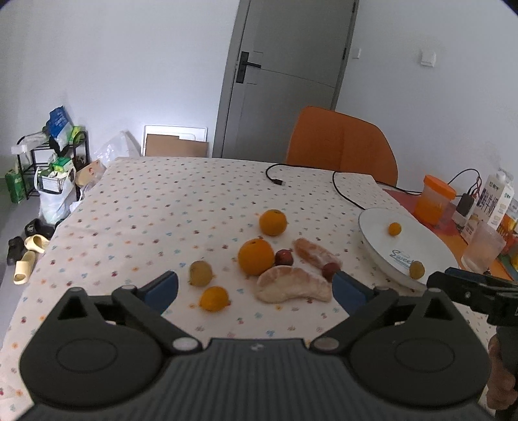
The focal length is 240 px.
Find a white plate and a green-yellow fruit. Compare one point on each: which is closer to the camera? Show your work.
White plate: pixel (376, 227), depth ~ 38.5 cm
Green-yellow fruit: pixel (201, 273), depth ~ 23.7 cm
Comparison: 23.7 < 38.5
Closer to the camera: green-yellow fruit
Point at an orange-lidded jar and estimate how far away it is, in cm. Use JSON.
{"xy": [434, 199], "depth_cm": 48.6}
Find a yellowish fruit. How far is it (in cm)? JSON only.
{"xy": [417, 269], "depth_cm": 29.1}
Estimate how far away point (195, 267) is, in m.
0.238
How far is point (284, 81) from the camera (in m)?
1.537
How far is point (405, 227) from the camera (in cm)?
40.2
